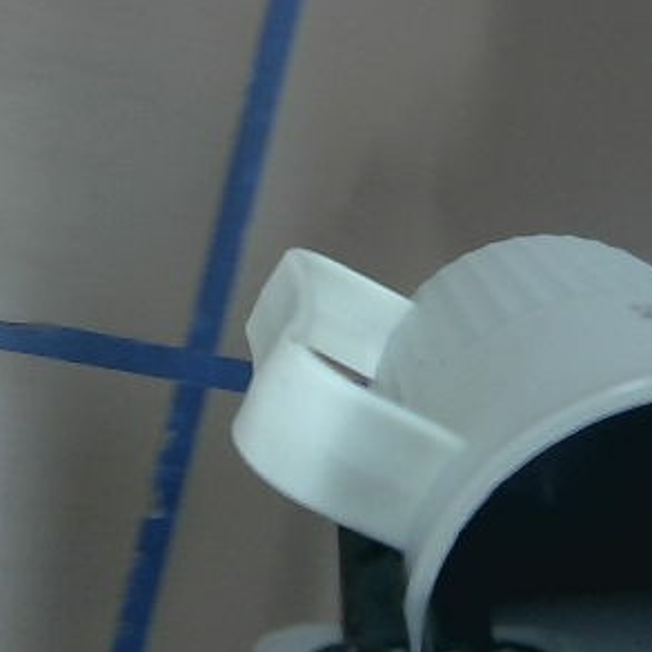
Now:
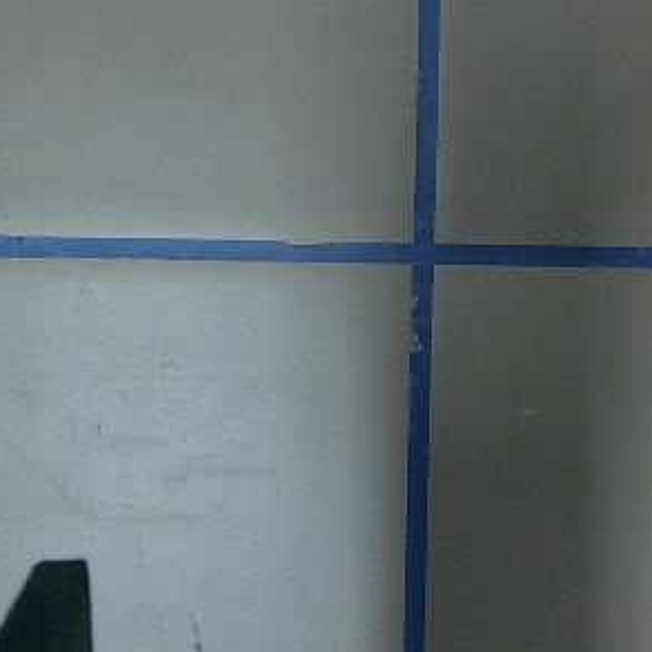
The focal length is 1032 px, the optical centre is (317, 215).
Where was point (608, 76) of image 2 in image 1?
[534, 154]
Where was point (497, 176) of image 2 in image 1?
hidden
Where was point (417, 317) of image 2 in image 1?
[167, 463]
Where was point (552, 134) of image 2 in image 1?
[432, 225]
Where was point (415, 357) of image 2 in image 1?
[149, 525]
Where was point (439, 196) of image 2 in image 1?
[238, 285]
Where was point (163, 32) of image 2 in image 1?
out of view
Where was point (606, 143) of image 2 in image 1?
hidden
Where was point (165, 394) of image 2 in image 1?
out of view
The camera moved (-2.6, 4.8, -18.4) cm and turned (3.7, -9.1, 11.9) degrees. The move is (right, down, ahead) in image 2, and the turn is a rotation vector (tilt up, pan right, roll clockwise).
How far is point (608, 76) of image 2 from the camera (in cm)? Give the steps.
In image 1: (534, 154)
Lens distortion: small
With the camera's turn undone = (534, 154) rotated by (-3.7, 9.1, -11.9) degrees = (699, 156)
Shift in x = 699 − 608 = 91 px
Pixels from centre = 699 − 317 = 382 px
Depth = (focal length × move right − pixels from centre × move ahead) ÷ shift = (1032 × (-2.6) − 382 × (-18.4)) ÷ 91 = (-2683.2 − (-7028.8)) ÷ 91 = 4345.6 ÷ 91 = 47.8 cm
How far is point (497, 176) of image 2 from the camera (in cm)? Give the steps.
In image 1: hidden, so can't triangulate
Depth ≈ 48.0 cm
